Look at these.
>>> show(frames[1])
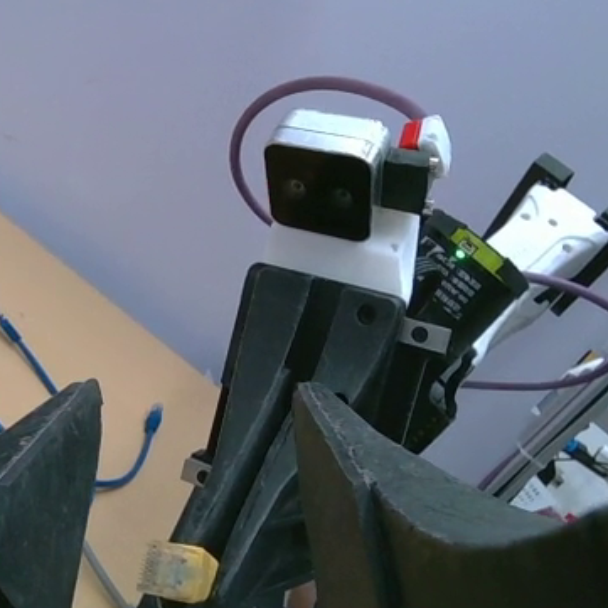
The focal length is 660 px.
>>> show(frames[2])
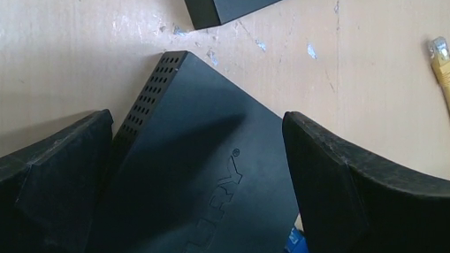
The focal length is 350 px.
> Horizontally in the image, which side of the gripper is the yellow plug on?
Right.
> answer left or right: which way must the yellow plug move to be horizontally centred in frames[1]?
Right.
